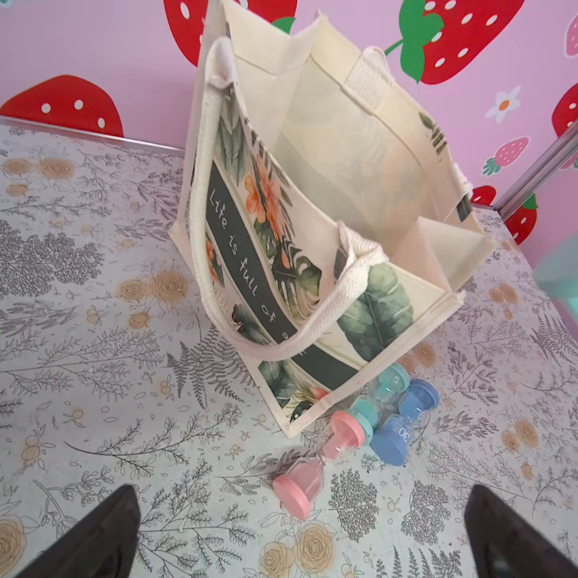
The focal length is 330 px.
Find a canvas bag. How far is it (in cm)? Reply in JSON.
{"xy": [333, 242], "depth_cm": 19.9}
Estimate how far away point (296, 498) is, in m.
0.30
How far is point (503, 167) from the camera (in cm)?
75.3
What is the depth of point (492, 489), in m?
0.41
